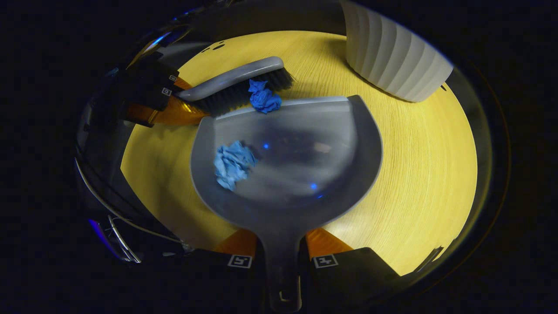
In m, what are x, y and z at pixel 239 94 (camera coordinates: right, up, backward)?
(-0.049, 0.091, -0.146)

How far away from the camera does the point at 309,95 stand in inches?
6.44

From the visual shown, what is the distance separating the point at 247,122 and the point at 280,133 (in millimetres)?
44

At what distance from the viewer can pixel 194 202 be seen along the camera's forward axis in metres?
0.164

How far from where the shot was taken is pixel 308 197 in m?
0.135

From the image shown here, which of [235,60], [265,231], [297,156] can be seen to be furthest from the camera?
[235,60]

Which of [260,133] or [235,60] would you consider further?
[235,60]

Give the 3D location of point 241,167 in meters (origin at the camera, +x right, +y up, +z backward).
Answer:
(-0.043, -0.009, -0.152)

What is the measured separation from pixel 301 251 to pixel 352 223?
7.2cm

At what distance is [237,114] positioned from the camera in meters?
0.164

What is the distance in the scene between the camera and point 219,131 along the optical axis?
167 millimetres

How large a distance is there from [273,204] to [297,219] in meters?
0.032

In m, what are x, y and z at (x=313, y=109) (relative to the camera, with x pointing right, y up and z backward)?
(0.039, 0.067, -0.148)

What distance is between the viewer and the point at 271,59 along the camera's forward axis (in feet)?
0.366

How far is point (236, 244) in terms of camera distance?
0.084 metres

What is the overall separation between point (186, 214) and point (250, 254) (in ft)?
0.506

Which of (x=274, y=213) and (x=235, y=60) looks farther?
(x=235, y=60)

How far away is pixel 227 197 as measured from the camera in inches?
5.41

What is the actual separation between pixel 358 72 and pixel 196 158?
0.270 metres

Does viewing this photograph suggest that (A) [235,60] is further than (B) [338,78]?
Yes

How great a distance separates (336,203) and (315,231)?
35 millimetres

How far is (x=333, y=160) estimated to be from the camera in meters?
0.138

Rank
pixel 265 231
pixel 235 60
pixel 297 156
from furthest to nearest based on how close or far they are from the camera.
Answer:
pixel 235 60, pixel 297 156, pixel 265 231
